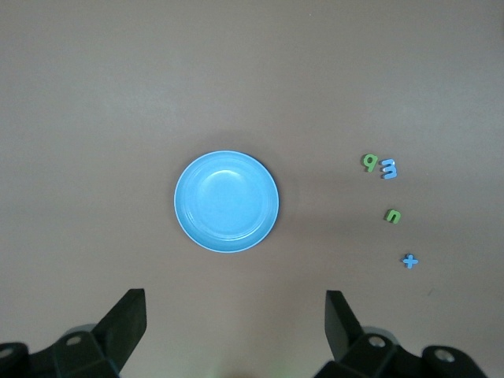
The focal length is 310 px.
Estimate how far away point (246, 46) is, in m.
0.553
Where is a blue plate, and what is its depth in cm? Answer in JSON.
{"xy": [226, 193], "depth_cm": 59.8}
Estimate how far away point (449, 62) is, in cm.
55.5
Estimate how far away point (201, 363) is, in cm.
67.0
